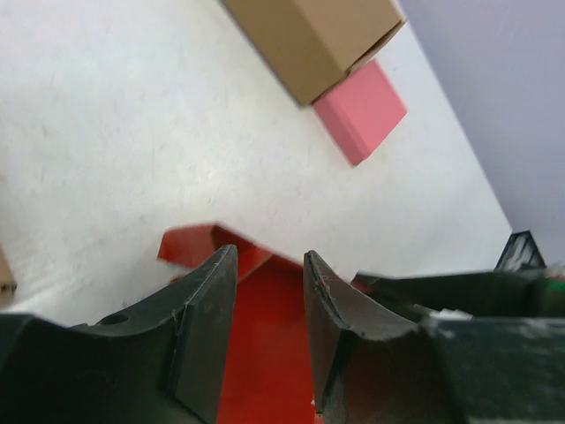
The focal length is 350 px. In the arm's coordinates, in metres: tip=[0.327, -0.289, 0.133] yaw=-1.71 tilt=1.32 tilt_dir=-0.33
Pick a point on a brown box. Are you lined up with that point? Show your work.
Brown box: pixel (312, 41)
Where the gripper would land if lowered straight down: (171, 289)
Error right in the image ≈ 0.079 m
Error up in the image ≈ 0.224 m
Image right, in the arm's axes = (cos(yaw), sin(yaw)) = (cos(-1.71), sin(-1.71)) = (-0.139, -0.990)
Image up, in the arm's axes = (-sin(yaw), cos(yaw)) = (0.990, -0.139)
Move = error right × image right + error up × image up = 0.079 × (-0.139, -0.990) + 0.224 × (0.990, -0.139) = (0.211, -0.109) m
Goal = tip + move = (0.327, -0.289) + (0.211, -0.109) = (0.538, -0.398) m
Distance to move = √(0.211² + (-0.109)²) = 0.237 m
Lined up (within 0.02 m)? 0.237 ≥ 0.02, so no
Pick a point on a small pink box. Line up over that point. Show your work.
Small pink box: pixel (362, 109)
Where the gripper would land if lowered straight down: (171, 289)
Error right in the image ≈ 0.175 m
Error up in the image ≈ 0.211 m
Image right, in the arm's axes = (cos(yaw), sin(yaw)) = (cos(-1.71), sin(-1.71)) = (-0.139, -0.990)
Image up, in the arm's axes = (-sin(yaw), cos(yaw)) = (0.990, -0.139)
Move = error right × image right + error up × image up = 0.175 × (-0.139, -0.990) + 0.211 × (0.990, -0.139) = (0.185, -0.203) m
Goal = tip + move = (0.327, -0.289) + (0.185, -0.203) = (0.512, -0.492) m
Distance to move = √(0.185² + (-0.203)²) = 0.275 m
Lined up before moving (within 0.02 m)? 0.275 ≥ 0.02, so no
